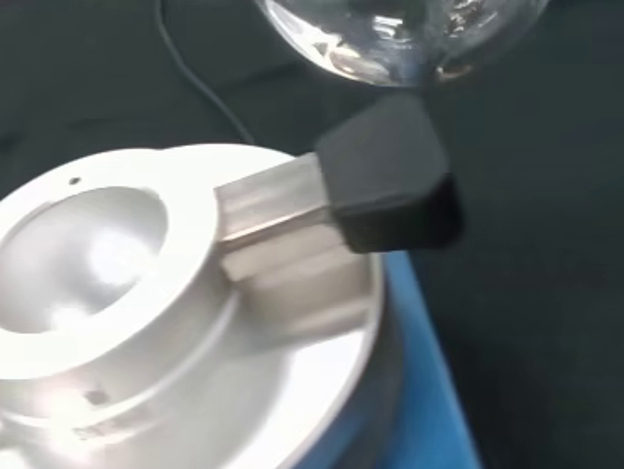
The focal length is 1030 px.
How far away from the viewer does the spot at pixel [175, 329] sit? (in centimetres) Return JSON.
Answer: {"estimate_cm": 23.9}
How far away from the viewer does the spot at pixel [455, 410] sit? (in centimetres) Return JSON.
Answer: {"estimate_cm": 27.2}
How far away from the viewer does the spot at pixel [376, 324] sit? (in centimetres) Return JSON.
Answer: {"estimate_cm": 25.3}
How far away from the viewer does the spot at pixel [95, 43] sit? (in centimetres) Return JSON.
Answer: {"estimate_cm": 58.5}
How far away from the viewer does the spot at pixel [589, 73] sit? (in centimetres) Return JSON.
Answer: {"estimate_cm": 44.3}
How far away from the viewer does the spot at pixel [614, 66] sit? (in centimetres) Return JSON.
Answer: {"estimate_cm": 44.1}
